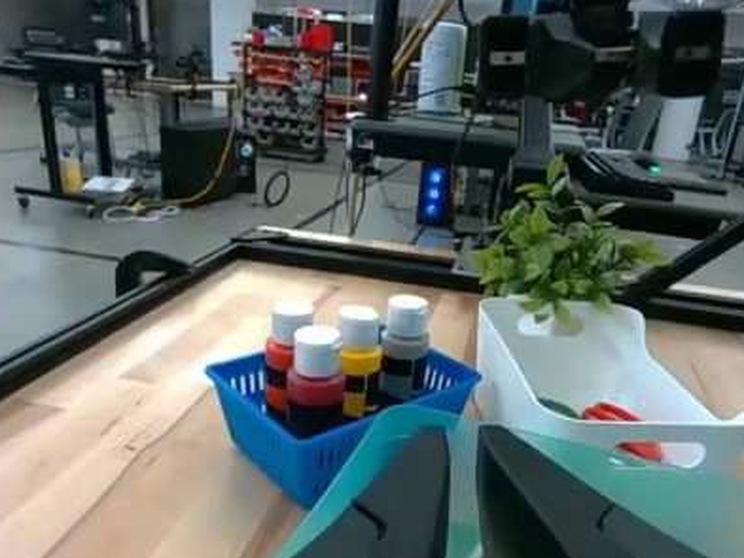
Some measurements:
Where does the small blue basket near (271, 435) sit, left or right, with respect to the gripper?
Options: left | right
left
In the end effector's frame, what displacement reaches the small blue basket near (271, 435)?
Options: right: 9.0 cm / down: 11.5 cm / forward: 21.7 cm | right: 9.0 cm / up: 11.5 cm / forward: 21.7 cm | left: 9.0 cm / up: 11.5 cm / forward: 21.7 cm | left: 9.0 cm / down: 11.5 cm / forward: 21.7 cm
left: 9.0 cm / down: 11.5 cm / forward: 21.7 cm
